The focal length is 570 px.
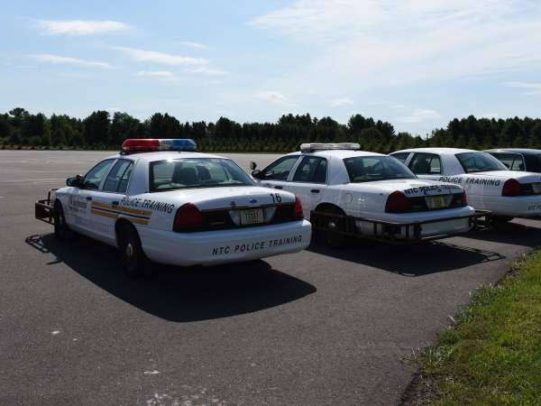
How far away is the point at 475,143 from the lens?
56462 mm

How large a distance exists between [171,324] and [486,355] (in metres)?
2.62

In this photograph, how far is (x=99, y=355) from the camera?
14.3 ft

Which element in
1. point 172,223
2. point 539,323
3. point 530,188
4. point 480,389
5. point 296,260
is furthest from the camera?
point 530,188

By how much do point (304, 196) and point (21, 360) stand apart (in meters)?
5.21

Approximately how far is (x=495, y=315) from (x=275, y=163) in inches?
211

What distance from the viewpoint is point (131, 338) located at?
470 cm

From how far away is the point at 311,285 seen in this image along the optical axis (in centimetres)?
633

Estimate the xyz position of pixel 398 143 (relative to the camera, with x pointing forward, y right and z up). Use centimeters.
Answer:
(5956, 1347, 619)

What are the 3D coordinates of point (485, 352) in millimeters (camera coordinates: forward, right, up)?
(4126, 1571, -1091)

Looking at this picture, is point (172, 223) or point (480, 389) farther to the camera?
point (172, 223)

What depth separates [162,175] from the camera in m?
6.69

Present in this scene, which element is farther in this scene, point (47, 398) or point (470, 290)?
point (470, 290)

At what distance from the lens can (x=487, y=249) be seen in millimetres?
8212

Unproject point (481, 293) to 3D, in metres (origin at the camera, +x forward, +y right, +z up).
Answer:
(5.74, 2.14, -0.92)

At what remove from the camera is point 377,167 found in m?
8.47

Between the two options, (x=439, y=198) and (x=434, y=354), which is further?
(x=439, y=198)

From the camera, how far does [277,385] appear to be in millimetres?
3746

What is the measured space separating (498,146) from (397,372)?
69.7 metres

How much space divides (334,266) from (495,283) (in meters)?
1.95

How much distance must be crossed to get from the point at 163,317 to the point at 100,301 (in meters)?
0.88

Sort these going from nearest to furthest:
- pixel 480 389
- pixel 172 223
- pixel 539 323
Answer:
pixel 480 389 < pixel 539 323 < pixel 172 223

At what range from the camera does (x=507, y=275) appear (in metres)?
6.61
